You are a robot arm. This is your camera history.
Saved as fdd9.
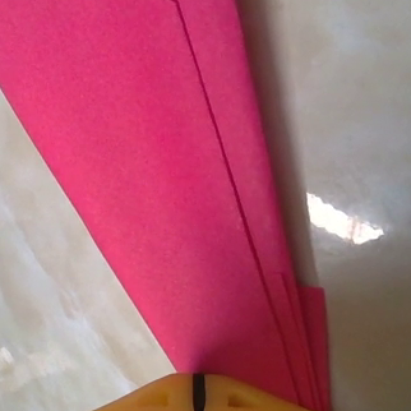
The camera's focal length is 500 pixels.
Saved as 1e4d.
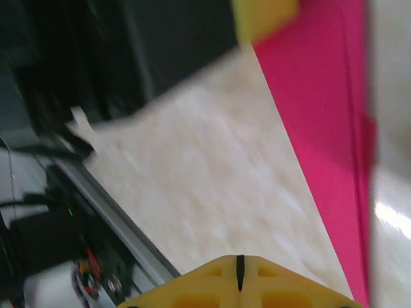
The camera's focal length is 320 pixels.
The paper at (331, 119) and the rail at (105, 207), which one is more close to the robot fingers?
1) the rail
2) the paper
2)

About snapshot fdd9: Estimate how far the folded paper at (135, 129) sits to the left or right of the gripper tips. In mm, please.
11 mm to the left

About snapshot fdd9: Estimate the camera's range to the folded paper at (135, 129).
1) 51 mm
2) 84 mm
2)

